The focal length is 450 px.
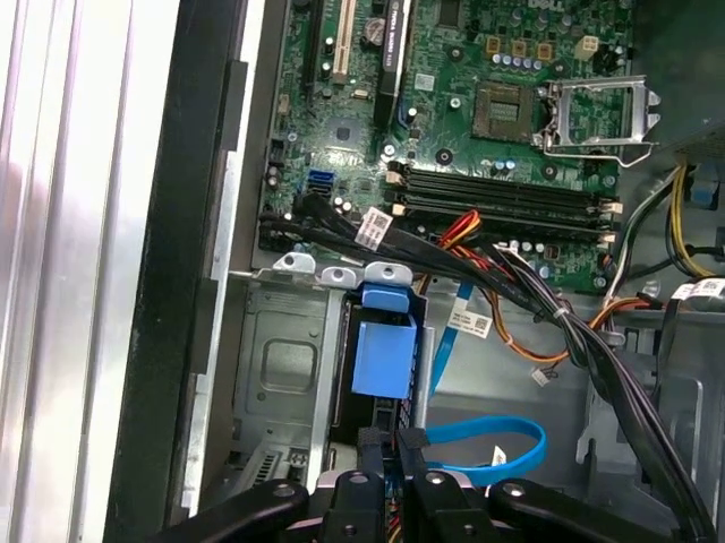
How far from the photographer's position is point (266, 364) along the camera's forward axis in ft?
1.030

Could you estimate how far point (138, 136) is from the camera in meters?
0.321

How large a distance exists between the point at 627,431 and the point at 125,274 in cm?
31.9

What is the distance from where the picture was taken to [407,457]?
0.432 ft

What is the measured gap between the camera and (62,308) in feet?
1.030

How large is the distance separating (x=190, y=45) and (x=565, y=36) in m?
0.283

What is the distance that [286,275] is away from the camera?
17.3cm

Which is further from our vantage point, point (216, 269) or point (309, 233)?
point (309, 233)

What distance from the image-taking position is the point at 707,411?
0.717 ft

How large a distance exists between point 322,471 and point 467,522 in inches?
3.34

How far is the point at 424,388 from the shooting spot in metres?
0.174

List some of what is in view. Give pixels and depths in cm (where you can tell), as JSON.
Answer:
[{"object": "silver cage", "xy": [284, 362], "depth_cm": 31.5}, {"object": "flat blue wire", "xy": [537, 449]}, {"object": "motherboard", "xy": [510, 126], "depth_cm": 31.3}]

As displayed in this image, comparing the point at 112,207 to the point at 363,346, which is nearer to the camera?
the point at 363,346

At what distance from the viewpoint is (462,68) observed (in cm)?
31.5

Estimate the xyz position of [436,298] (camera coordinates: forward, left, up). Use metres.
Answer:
(0.310, -0.053, -0.015)

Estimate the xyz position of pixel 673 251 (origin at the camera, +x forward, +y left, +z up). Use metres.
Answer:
(0.298, -0.210, 0.017)

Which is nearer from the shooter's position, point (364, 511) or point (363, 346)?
point (364, 511)

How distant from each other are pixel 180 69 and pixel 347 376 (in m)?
0.121
